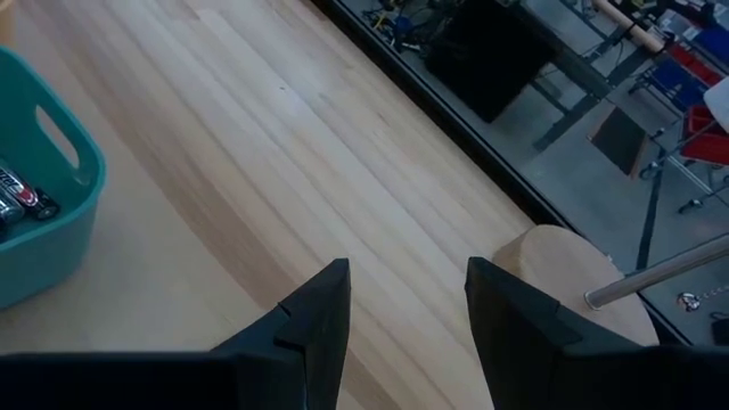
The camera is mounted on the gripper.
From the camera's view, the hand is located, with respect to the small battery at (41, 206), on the right.
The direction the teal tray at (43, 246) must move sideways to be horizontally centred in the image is right.
